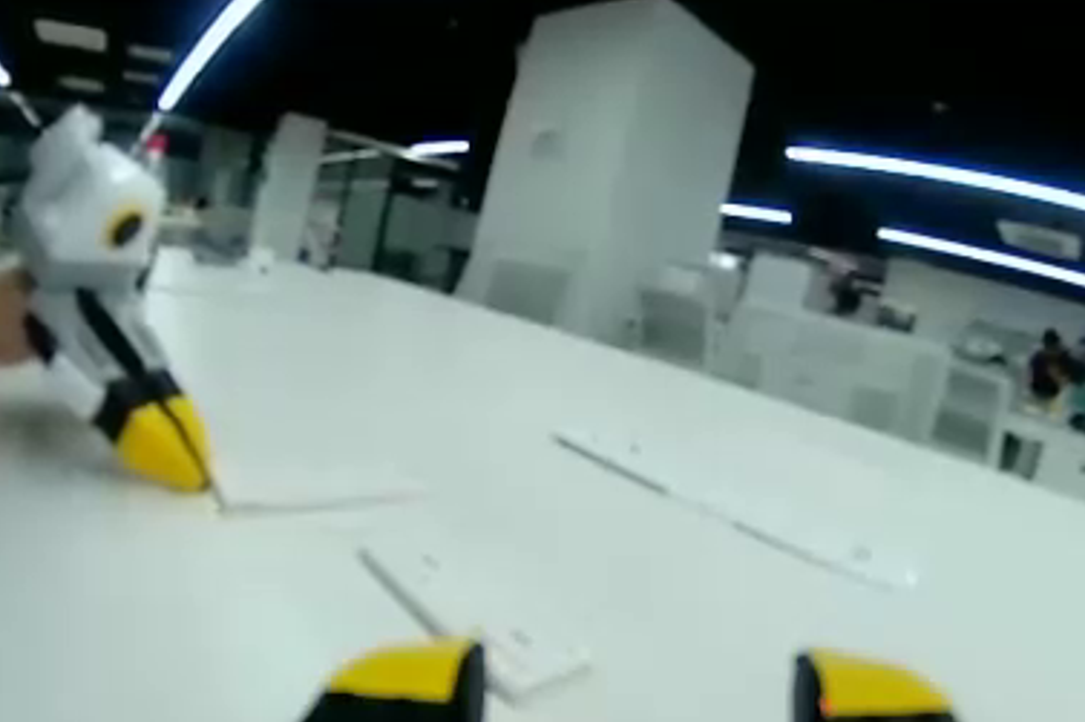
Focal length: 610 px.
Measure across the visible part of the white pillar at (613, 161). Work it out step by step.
Real size ≈ 138.5 cm
Edge pixels: (502, 134), (726, 190)
Apparent size = √((726 − 502)² + (190 − 134)²) = 231 px
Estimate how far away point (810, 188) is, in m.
4.58
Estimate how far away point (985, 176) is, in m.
3.82
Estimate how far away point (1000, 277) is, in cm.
390.2
